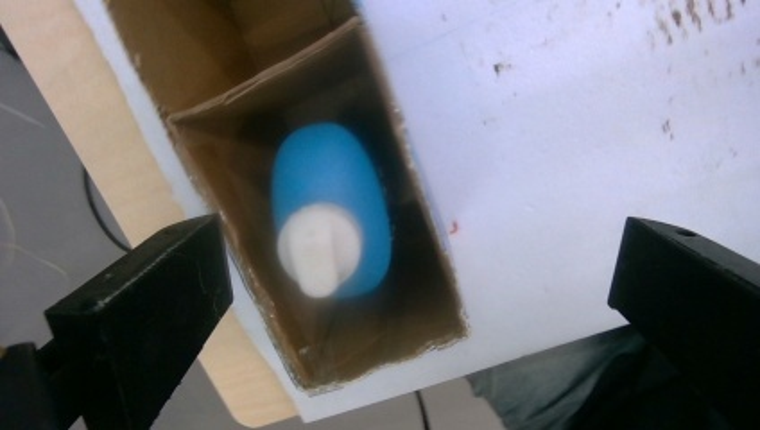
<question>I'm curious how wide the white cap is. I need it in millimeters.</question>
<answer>The span of the white cap from edge to edge is 33mm.</answer>
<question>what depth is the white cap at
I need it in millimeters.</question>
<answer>The depth at the white cap is 150mm.</answer>
